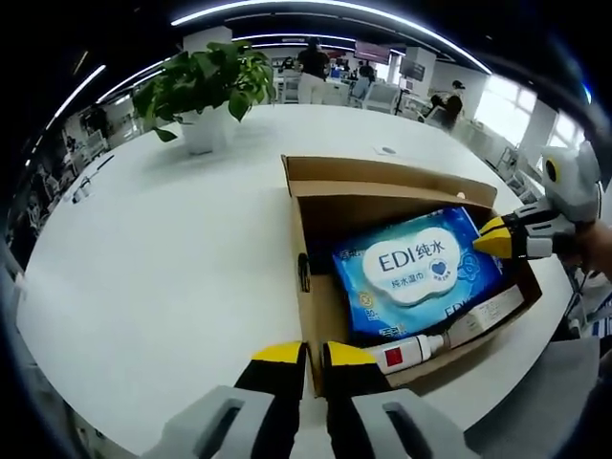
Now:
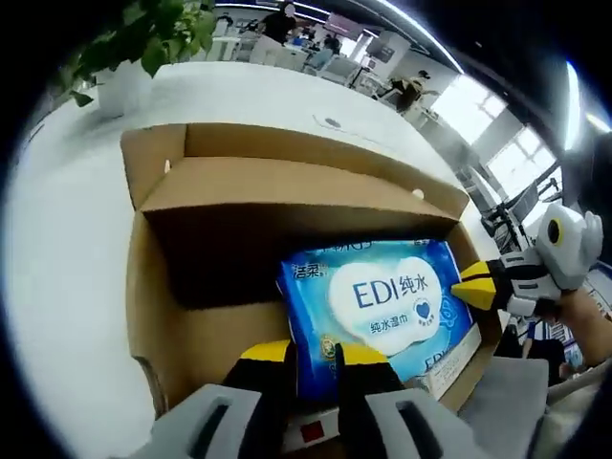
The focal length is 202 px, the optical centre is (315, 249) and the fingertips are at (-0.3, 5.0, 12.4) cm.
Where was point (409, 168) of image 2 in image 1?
[452, 177]
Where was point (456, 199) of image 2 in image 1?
[488, 192]
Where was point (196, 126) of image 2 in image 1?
[293, 159]
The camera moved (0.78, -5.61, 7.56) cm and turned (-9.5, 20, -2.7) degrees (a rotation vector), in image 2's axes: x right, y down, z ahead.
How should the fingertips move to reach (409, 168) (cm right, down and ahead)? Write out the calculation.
In image 1: (452, 177)
Lens distortion: too large to triangulate
Depth by eye ≈ 26.4 cm
Right of the camera ≈ 14.3 cm
Down from the camera ≈ -12.2 cm
From the fingertips = (right, down, depth) - fingertips = (14.3, -12.2, 26.4) - (-0.3, 5.0, 12.4) = (14.6, -17.2, 14.0) cm
Between the fingers? no
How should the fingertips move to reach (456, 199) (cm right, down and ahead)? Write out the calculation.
In image 1: (488, 192)
Lens distortion: too large to triangulate
Depth by eye ≈ 20.7 cm
Right of the camera ≈ 18.1 cm
Down from the camera ≈ -6.4 cm
From the fingertips = (right, down, depth) - fingertips = (18.1, -6.4, 20.7) - (-0.3, 5.0, 12.4) = (18.4, -11.4, 8.3) cm
Between the fingers? no
